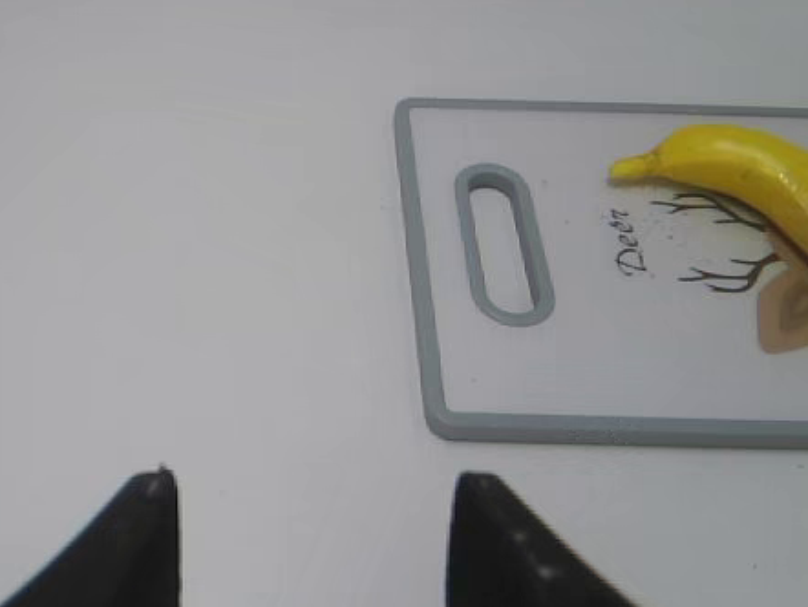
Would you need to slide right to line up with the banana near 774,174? Yes
